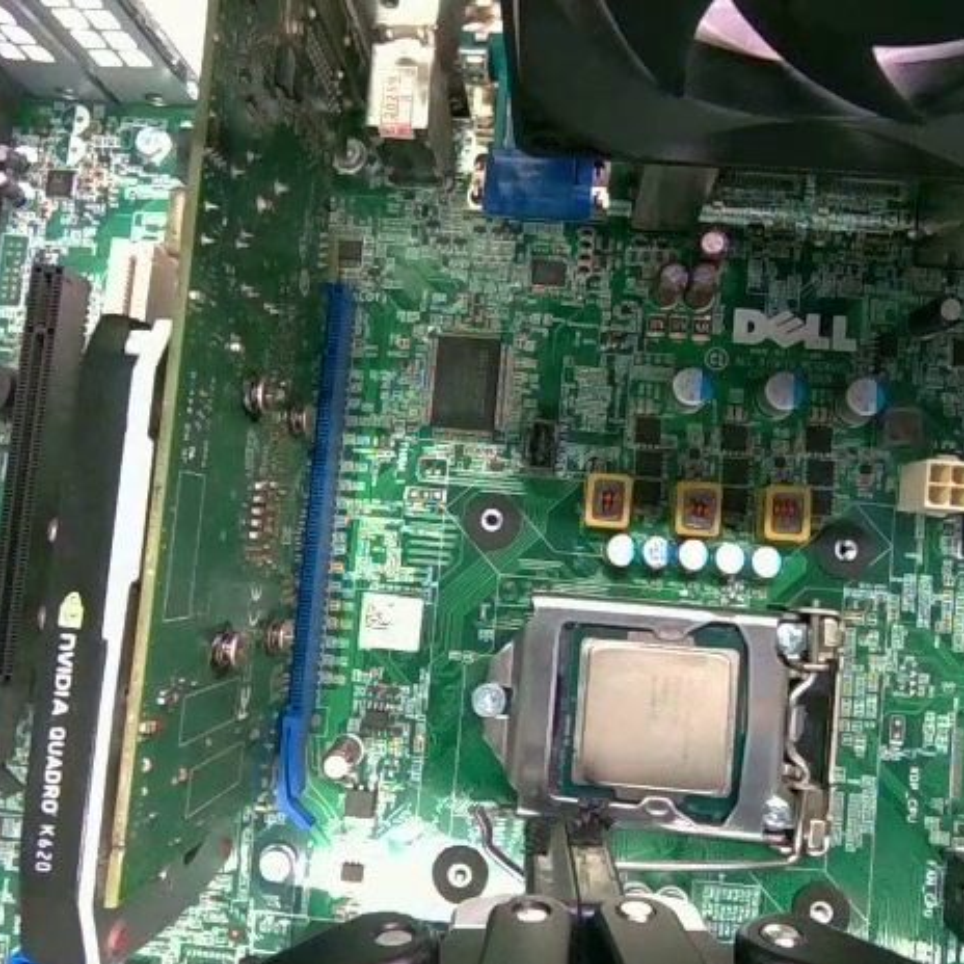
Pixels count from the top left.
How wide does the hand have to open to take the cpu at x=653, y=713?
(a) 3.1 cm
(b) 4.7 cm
a
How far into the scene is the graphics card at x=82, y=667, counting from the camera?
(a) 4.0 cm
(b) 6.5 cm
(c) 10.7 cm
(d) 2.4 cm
c
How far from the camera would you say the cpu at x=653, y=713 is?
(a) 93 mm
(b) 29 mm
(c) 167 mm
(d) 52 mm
c
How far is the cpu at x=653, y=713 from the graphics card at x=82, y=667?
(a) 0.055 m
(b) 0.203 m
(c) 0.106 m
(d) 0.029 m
c
